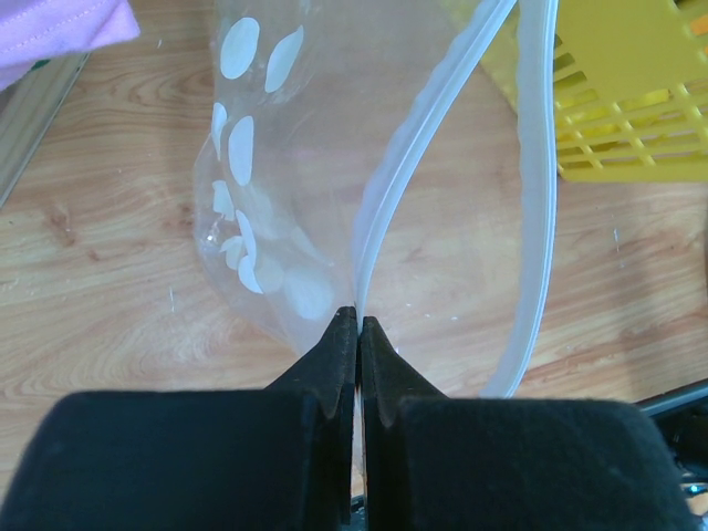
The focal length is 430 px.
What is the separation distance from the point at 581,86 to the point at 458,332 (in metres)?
0.222

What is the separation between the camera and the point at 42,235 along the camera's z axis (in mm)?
324

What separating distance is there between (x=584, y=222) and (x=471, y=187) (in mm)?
126

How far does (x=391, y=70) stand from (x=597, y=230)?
256mm

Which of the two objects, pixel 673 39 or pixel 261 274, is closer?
pixel 673 39

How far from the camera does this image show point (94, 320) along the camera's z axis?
1.100 feet

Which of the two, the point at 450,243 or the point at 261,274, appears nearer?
the point at 261,274

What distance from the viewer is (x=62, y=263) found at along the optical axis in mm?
328

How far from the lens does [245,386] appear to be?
14.41 inches

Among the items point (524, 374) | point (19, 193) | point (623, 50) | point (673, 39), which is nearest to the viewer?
point (673, 39)

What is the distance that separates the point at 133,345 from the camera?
0.342m

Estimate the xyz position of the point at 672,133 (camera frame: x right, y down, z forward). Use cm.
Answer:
(19.7, -8.6, 27.0)

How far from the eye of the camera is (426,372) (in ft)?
1.304

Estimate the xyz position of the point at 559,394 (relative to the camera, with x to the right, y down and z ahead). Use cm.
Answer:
(19.9, 12.5, 43.0)

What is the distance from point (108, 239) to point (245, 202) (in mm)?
108

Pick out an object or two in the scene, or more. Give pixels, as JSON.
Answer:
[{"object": "clear dotted bag", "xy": [288, 166]}]

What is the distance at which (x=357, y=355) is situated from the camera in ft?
0.354

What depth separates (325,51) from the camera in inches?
14.31
